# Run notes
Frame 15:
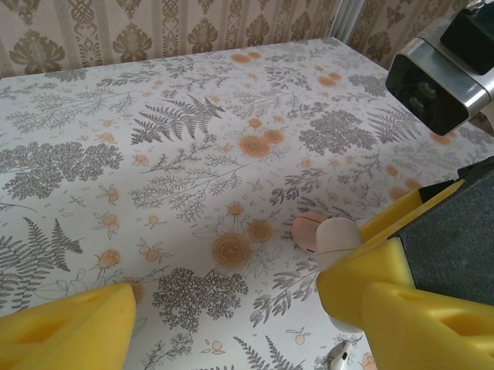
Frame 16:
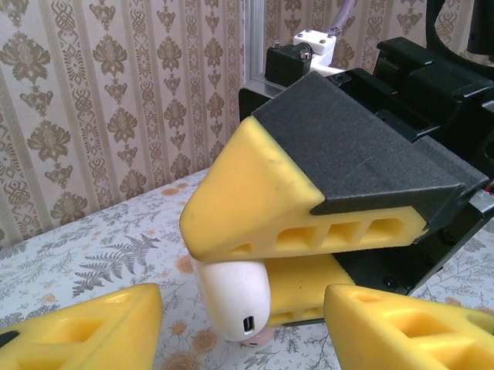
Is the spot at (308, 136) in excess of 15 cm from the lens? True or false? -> False.
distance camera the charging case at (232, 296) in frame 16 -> ~8.2 cm.
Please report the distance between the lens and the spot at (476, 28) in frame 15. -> ~10.6 cm.
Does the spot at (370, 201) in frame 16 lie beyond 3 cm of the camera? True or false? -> True.
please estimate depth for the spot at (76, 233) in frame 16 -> ~54.4 cm.
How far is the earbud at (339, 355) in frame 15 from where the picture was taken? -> ~25.0 cm.
